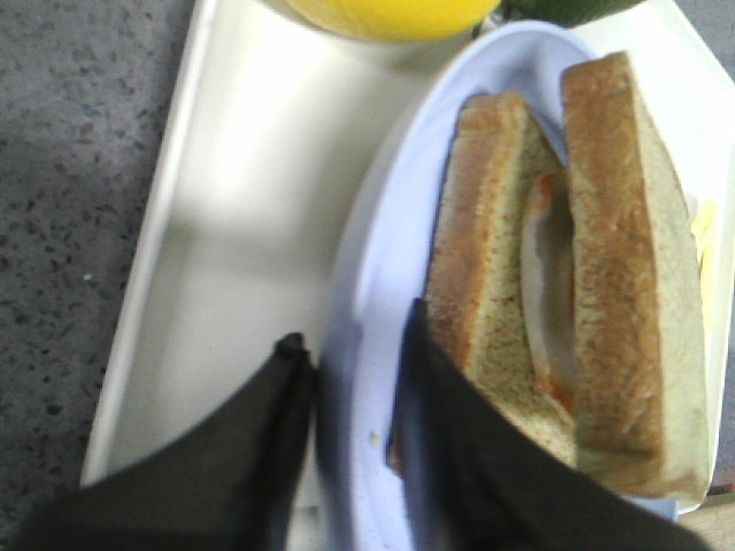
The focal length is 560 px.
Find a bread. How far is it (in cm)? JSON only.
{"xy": [639, 335], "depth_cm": 13.0}
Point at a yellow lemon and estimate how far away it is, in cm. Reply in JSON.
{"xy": [373, 20], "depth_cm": 13.8}
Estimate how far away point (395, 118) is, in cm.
19.1
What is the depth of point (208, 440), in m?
0.07
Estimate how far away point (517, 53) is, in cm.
17.8
